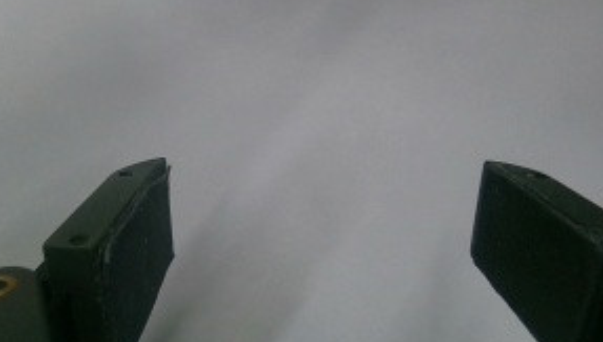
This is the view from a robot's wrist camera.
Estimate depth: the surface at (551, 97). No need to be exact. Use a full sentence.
The surface at (551, 97) sits 192 millimetres from the camera.

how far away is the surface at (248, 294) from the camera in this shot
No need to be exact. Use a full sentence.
The distance between the lens and the surface at (248, 294) is 129 millimetres.

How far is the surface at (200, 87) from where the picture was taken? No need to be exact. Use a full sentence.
Measured from the camera, the surface at (200, 87) is 152 millimetres away.

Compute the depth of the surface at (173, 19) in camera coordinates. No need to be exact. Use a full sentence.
The surface at (173, 19) is at a depth of 160 millimetres.

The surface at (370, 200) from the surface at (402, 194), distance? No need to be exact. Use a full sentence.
As the crow flies, the surface at (370, 200) to the surface at (402, 194) is 12 millimetres.

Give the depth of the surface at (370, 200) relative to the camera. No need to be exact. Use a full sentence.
The camera sees the surface at (370, 200) at a depth of 152 millimetres.

